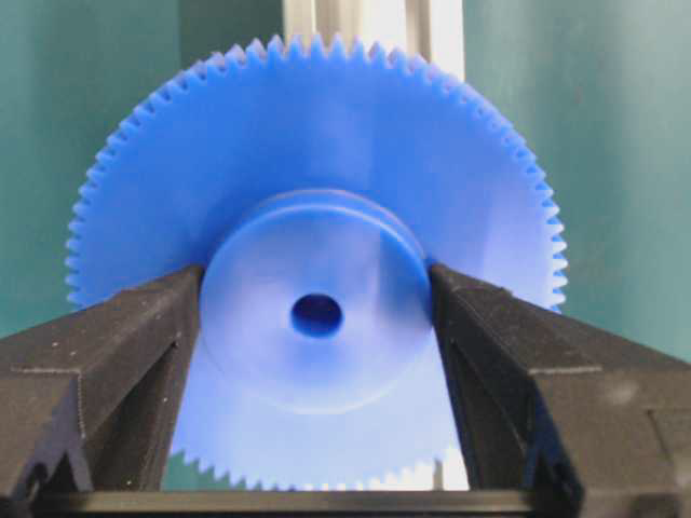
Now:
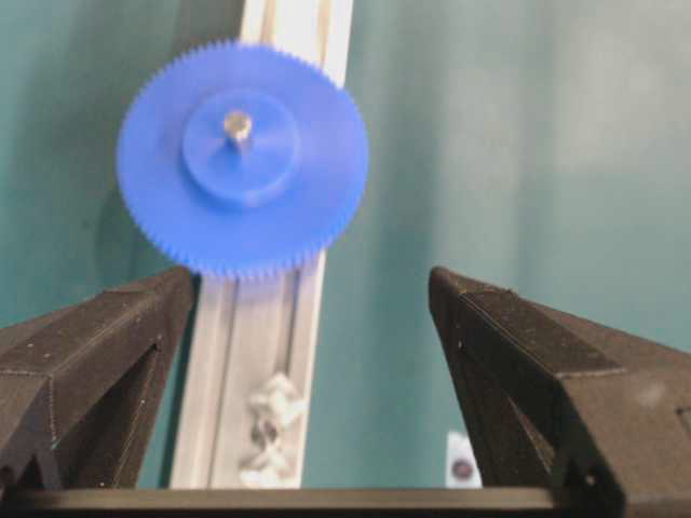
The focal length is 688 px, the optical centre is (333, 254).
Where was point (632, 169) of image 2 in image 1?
out of view
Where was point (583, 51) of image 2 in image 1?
out of view
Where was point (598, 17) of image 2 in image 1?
out of view
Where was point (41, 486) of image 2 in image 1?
on the gripper
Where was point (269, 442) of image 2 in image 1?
out of view
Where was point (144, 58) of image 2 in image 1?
[132, 39]
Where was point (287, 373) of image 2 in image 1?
out of view
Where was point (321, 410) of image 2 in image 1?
out of view
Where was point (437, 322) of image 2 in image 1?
on the gripper
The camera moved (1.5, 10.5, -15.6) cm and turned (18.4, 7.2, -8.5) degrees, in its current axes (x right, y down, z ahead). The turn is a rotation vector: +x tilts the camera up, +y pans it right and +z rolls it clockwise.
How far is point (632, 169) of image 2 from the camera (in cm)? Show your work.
Same point in image 1: out of view, so can't triangulate
Depth by eye ≈ 38.1 cm
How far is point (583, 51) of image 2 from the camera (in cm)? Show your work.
Same point in image 1: out of view, so can't triangulate
Depth by eye ≈ 41.1 cm
